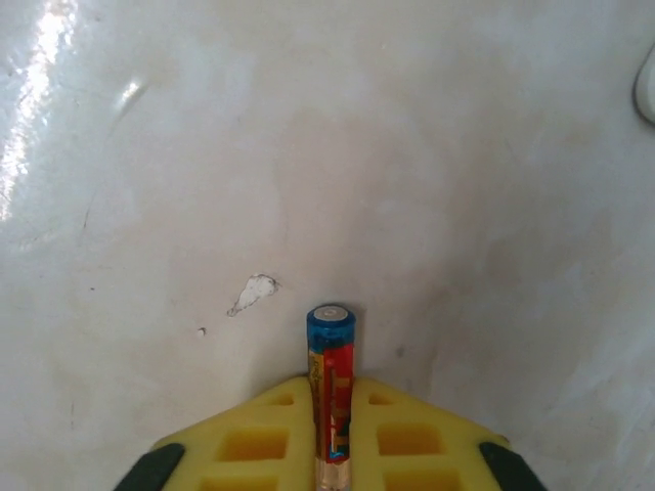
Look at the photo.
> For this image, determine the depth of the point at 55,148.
~2.8 in.
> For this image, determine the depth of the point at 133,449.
~3.5 in.
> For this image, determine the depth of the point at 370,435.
~2.6 in.
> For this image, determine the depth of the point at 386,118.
~3.0 in.
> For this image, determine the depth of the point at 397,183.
~3.2 in.
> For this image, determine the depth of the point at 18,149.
~2.7 in.
